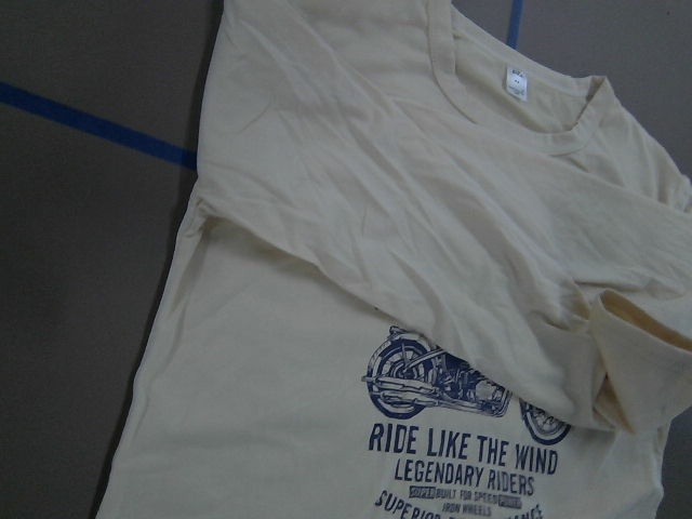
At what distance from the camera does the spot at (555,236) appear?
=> 36 centimetres.
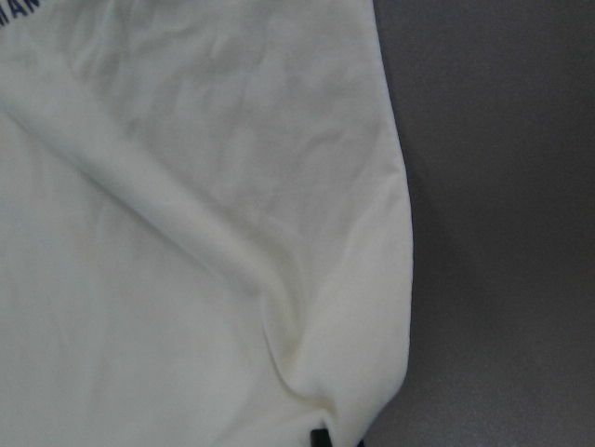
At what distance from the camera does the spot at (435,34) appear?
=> 17 centimetres.
